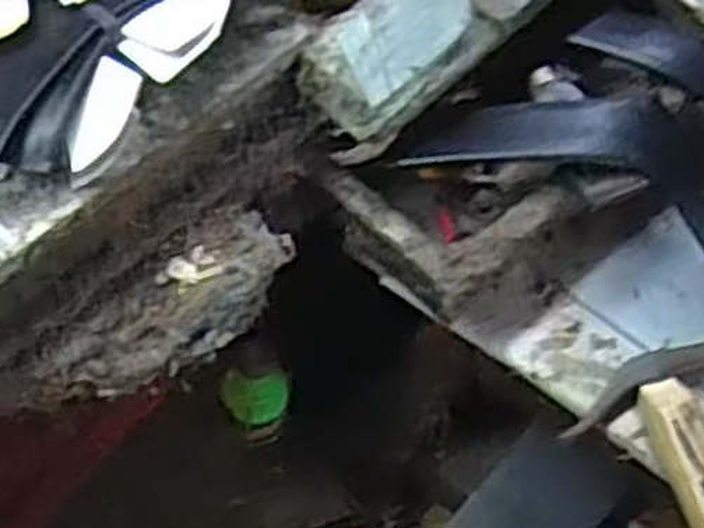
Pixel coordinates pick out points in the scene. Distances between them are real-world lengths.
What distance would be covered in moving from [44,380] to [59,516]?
0.529m

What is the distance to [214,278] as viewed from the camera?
613 mm

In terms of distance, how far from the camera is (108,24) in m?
0.525

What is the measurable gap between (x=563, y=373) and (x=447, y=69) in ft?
0.693

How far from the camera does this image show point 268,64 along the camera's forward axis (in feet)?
1.942

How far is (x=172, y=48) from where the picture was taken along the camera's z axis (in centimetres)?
52.2

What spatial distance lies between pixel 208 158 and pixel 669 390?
0.316 m

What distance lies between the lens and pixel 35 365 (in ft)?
1.911

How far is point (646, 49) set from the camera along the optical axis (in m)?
0.732

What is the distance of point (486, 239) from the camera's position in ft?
2.130

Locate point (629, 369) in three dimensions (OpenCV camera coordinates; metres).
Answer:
(0.174, 0.067, 0.692)

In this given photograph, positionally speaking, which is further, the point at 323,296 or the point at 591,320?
the point at 323,296

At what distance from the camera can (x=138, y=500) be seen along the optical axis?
1.090m

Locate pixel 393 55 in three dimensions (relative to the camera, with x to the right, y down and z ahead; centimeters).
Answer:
(2.3, -11.7, 62.0)

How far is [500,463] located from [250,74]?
0.483 meters

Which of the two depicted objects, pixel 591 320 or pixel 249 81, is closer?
pixel 249 81

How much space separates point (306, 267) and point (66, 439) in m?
0.304

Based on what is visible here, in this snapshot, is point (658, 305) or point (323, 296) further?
point (323, 296)

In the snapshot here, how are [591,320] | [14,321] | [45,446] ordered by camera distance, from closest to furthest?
[14,321] < [591,320] < [45,446]

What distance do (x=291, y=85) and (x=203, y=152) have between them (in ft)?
0.214

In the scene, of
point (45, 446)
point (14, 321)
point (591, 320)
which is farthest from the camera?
point (45, 446)

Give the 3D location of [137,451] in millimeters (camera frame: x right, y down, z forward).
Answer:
(-222, 194, 1104)

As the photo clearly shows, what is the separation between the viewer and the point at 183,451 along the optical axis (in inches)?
44.05
